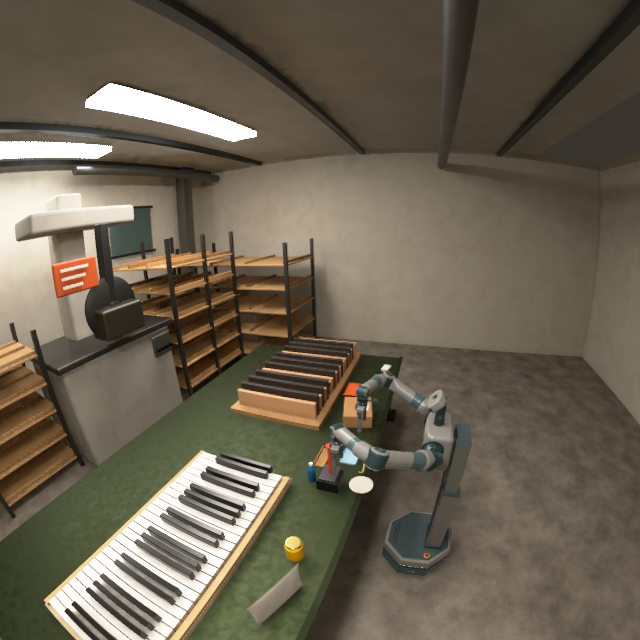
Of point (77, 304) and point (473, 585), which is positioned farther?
point (77, 304)

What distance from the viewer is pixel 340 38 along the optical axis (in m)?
1.82

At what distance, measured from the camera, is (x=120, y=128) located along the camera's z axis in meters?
3.08

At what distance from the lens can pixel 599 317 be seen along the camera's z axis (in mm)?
4762

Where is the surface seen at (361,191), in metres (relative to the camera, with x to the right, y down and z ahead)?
(0.855, -2.648, 6.196)

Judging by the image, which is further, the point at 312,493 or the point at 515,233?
the point at 515,233

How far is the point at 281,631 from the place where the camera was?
1.03m

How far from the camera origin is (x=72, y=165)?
3718 mm

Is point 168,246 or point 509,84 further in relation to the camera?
point 168,246

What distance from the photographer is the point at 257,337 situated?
21.619 ft

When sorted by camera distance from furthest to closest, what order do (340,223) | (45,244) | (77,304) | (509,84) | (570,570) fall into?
(340,223)
(45,244)
(77,304)
(509,84)
(570,570)

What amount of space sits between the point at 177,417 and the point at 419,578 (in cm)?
269.3

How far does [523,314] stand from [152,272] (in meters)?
7.96

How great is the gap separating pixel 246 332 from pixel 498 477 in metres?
4.85

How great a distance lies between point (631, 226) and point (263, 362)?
21.367 feet

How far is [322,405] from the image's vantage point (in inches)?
118.29

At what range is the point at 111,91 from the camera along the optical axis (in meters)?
1.93

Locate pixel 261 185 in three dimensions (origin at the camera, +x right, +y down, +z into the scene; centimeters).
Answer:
(-135.2, -310.8, 686.7)

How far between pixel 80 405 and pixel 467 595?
166.63 inches

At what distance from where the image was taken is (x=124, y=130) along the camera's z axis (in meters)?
3.19

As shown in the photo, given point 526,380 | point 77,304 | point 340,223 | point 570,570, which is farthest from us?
point 340,223

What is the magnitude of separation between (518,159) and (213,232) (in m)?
7.24

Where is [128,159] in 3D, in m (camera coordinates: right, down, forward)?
(-3.520, -2.951, 4.634)
